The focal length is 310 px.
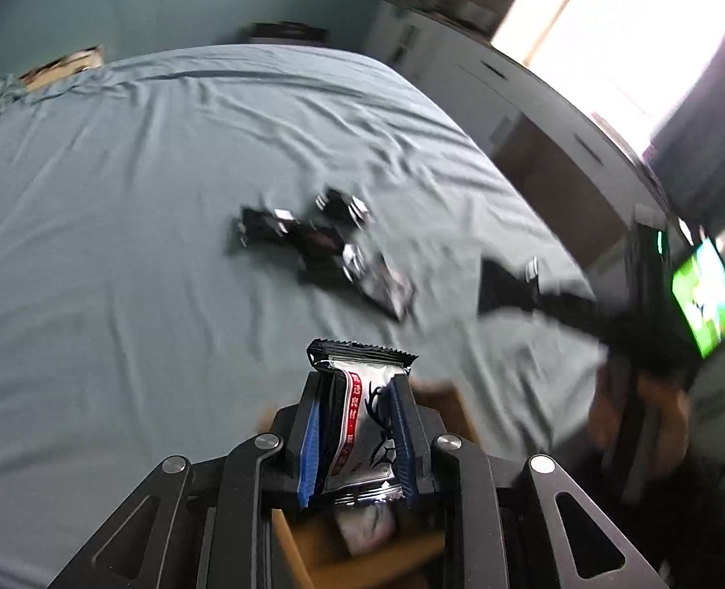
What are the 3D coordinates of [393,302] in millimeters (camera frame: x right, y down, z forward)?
(36, 9, 359)

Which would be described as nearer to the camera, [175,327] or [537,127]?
[175,327]

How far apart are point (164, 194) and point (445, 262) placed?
1.295 feet

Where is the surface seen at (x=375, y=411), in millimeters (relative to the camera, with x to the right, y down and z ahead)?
(5, 46, 117)

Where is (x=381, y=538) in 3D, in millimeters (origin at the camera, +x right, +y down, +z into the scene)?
(17, 212, 211)

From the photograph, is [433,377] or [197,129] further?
[197,129]

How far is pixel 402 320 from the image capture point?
36.2cm

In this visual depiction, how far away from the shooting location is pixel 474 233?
48.7cm

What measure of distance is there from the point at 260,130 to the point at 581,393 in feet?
2.23

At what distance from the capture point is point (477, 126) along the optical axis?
1.18m

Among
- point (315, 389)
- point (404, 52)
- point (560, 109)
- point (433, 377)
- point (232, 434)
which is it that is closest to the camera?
point (315, 389)

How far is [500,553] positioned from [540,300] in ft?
0.70

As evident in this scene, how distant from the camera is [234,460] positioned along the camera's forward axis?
0.07 m

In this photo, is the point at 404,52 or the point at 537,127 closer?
the point at 537,127

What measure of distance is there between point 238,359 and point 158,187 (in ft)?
0.86

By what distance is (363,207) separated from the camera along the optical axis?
416 mm

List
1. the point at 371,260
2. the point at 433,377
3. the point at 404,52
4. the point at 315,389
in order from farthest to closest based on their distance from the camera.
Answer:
the point at 404,52 → the point at 371,260 → the point at 433,377 → the point at 315,389

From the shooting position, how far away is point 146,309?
0.26 m

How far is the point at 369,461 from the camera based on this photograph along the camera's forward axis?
0.11m

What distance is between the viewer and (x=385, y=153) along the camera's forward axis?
52.5cm

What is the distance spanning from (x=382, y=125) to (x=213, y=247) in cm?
44.9

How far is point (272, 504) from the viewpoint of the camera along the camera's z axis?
0.216ft

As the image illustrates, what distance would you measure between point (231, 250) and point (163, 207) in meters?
0.12
